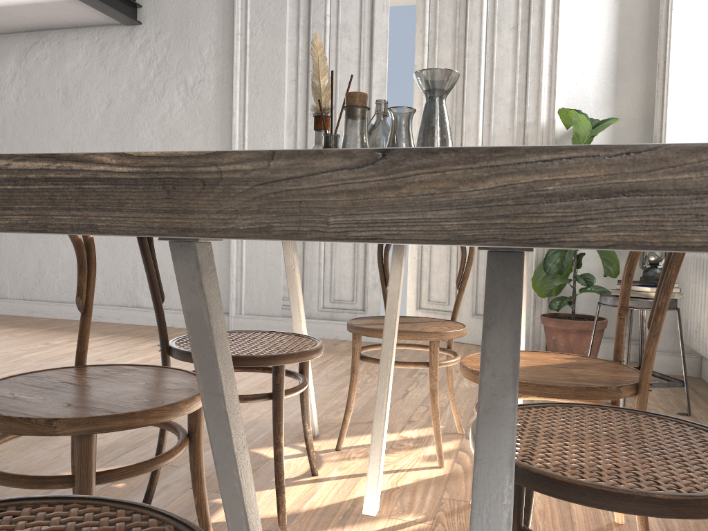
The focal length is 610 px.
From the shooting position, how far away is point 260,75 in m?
4.71

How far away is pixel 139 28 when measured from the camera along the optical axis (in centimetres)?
499

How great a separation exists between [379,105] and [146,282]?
4076 mm

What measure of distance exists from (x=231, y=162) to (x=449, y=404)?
2.77 m

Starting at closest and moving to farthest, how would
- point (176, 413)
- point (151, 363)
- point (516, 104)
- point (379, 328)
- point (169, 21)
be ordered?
point (176, 413) < point (379, 328) < point (151, 363) < point (516, 104) < point (169, 21)

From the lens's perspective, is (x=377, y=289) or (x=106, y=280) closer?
(x=377, y=289)

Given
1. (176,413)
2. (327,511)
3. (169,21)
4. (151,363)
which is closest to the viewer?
(176,413)

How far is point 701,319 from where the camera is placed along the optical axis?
3033mm

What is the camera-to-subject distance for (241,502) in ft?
2.90

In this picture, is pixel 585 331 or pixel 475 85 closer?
pixel 585 331

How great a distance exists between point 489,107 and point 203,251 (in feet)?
13.2

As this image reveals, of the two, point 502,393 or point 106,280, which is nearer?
point 502,393

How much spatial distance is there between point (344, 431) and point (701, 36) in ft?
10.2

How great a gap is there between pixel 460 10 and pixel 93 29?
3.02 meters

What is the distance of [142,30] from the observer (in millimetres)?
4984

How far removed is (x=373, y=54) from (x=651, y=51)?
1.86 m

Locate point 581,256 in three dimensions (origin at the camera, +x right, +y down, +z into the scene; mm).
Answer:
(1427, -87, 3841)

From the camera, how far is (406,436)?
236 cm

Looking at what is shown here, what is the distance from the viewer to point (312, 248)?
467cm

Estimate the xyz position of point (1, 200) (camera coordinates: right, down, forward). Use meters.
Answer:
(-0.13, -0.03, 0.23)

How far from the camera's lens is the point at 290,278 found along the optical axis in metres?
2.07

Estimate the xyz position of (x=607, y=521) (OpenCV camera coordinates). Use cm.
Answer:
(69, 69, 168)

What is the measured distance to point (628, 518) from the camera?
1697mm
